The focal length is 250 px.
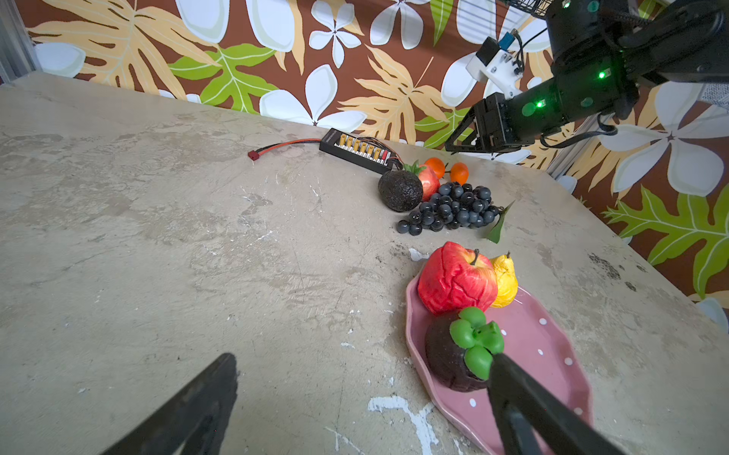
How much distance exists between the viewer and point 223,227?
0.292m

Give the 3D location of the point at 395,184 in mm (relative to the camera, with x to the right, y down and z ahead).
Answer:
(48, -54, 369)

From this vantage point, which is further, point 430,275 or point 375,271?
point 375,271

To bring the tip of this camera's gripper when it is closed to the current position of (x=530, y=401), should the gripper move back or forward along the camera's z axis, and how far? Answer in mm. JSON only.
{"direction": "back", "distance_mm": 22}

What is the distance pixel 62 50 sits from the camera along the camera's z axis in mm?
422

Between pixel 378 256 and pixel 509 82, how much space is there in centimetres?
30.9

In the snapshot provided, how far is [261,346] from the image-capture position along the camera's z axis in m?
0.218

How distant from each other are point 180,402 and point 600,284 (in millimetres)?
566

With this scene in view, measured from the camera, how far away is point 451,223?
39.6 cm

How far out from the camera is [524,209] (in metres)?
0.531

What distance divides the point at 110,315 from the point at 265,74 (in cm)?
45.0

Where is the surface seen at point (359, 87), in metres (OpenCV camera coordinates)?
(-0.006, -0.273, 0.543)

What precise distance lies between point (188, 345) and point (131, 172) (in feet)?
0.765

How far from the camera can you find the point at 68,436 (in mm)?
155

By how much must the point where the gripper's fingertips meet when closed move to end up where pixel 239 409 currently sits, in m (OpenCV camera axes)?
(-0.089, 0.075, 0.090)

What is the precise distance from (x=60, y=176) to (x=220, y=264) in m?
0.206

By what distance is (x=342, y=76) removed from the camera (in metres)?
0.523

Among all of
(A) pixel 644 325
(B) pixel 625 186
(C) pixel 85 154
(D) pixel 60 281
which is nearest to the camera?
(D) pixel 60 281

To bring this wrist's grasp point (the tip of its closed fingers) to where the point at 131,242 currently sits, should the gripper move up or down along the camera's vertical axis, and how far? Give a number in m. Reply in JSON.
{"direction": "up", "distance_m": 0.035}

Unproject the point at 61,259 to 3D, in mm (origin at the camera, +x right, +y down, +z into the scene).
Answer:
(-262, 28, 222)

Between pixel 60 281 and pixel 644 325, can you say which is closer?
pixel 60 281

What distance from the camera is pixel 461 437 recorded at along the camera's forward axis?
8.35 inches

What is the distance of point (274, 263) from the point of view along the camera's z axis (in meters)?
0.277

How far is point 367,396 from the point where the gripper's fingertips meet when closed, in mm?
145

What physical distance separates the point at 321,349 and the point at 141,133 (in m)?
0.386

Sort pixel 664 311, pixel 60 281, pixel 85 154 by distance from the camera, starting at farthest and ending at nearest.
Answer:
pixel 664 311 > pixel 85 154 > pixel 60 281

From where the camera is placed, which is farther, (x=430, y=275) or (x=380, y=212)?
(x=380, y=212)
